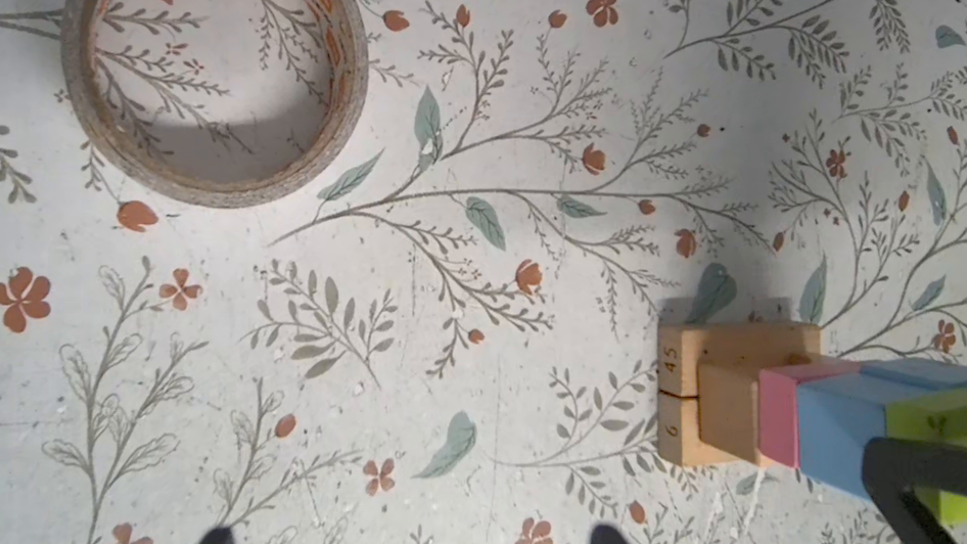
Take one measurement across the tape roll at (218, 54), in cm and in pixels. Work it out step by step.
Actual size: about 9.0 cm
Edge pixels: (68, 88), (361, 21)
Size in pixels = sqrt((361 - 68)^2 + (88 - 21)^2) = 301 px
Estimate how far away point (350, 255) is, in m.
0.246
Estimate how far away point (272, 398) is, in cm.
23.4
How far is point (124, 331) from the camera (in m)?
0.219
